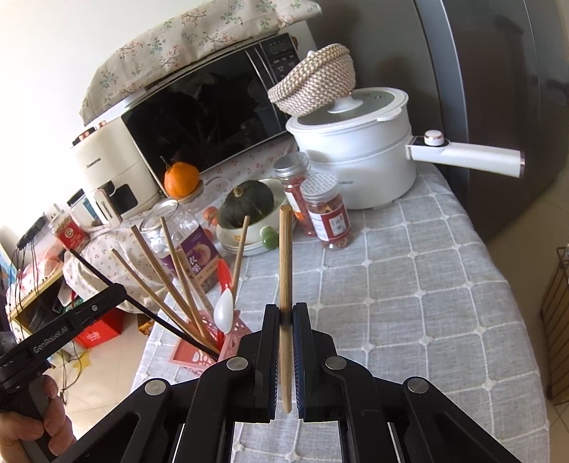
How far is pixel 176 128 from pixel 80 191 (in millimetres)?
476

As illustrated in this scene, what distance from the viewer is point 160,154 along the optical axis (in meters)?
0.579

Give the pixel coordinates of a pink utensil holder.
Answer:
(231, 342)

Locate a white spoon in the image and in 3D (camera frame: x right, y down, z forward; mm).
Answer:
(224,310), at (-62, 71, 253)

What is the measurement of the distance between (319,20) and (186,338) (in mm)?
904

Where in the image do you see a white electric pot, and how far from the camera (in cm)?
(359, 157), 40.2 cm

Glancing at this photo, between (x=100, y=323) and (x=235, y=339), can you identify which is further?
(x=100, y=323)

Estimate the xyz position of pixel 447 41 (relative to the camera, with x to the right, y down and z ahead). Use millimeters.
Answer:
(292, -357, 304)

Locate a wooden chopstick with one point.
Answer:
(285,256)

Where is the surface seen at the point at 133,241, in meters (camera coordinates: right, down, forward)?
(-0.439, 0.006, 0.670)

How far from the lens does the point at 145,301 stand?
75.1 cm

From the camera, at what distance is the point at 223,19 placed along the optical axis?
1.391 feet

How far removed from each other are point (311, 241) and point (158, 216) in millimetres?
285

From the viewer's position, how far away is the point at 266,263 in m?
0.483

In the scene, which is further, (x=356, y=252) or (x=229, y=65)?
(x=229, y=65)

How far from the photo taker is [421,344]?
10.55 inches

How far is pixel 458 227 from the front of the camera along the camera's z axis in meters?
0.364

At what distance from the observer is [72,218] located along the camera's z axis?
0.679 metres

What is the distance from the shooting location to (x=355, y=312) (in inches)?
13.49

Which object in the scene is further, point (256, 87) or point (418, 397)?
point (256, 87)

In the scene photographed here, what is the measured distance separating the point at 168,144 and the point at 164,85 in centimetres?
15.1
